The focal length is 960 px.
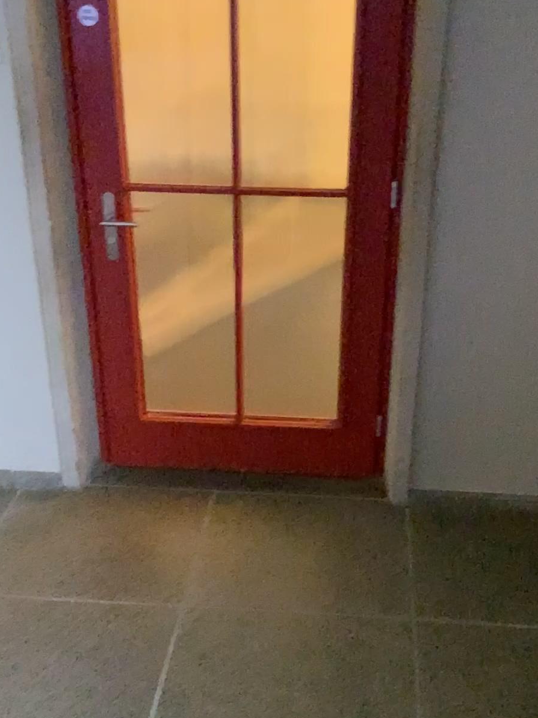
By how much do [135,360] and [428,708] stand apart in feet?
5.46

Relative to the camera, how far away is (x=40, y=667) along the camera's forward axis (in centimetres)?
272

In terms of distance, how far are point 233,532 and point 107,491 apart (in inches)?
21.5

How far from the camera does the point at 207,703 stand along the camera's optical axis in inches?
102

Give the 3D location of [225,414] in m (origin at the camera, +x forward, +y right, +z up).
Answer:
(3.62, -0.17, -0.21)

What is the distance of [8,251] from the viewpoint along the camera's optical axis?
324 cm

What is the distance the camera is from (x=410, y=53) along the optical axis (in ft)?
9.40

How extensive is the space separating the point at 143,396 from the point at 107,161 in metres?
0.87

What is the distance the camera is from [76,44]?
3098 millimetres

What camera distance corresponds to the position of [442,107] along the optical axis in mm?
2908

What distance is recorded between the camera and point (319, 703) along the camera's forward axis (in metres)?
2.59

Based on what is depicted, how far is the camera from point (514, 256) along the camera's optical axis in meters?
3.09

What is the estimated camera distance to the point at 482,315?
3178 millimetres

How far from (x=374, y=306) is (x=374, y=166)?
488mm

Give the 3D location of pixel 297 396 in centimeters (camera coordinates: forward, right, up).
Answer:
(356, 11, -14)

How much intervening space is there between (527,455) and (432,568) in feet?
1.83

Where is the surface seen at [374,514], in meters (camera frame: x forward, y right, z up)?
(3.43, 0.38, -0.56)
